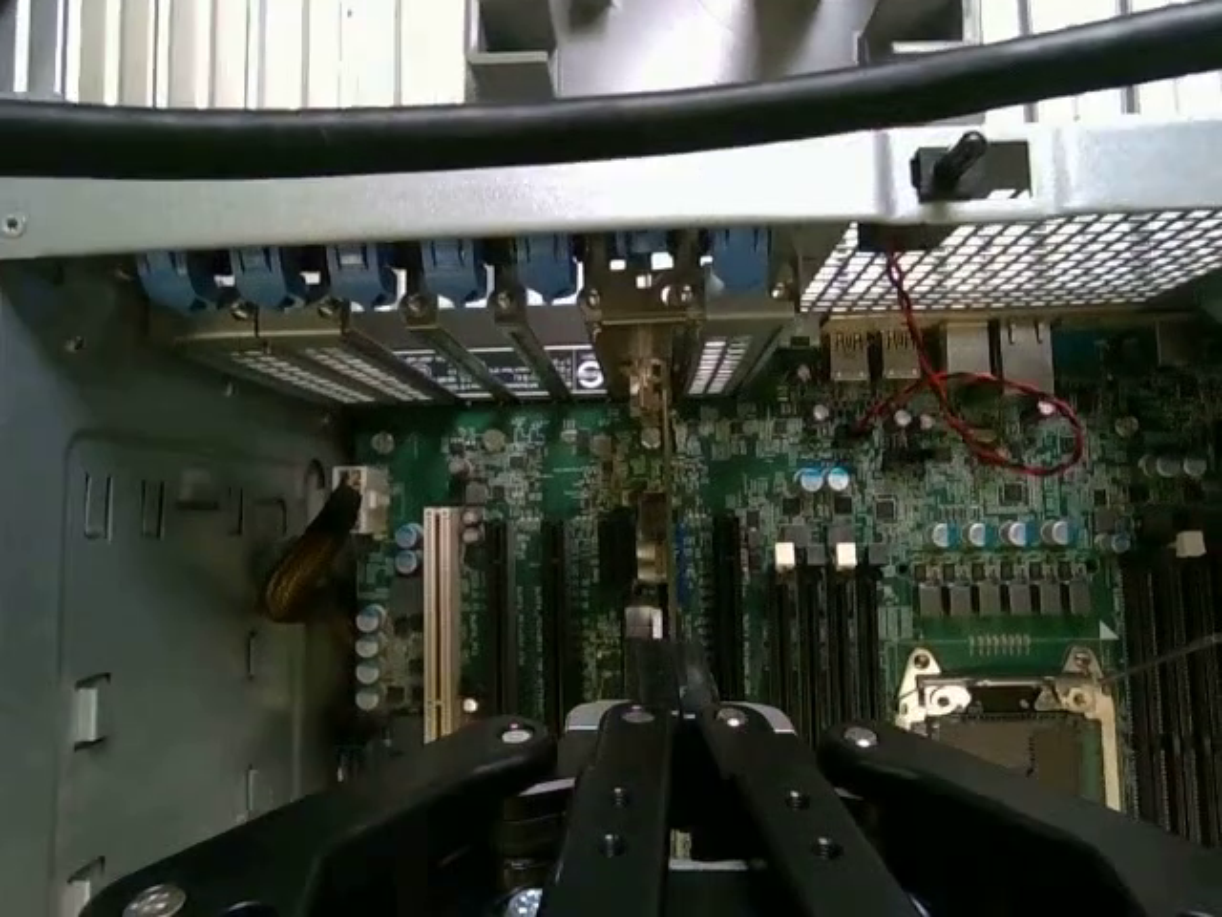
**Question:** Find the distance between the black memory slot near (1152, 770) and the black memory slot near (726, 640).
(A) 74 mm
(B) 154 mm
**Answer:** B

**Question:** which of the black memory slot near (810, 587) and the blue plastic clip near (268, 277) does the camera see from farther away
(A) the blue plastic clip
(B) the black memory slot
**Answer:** B

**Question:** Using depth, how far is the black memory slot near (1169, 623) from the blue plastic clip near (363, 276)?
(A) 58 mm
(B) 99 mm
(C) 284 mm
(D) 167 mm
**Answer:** C

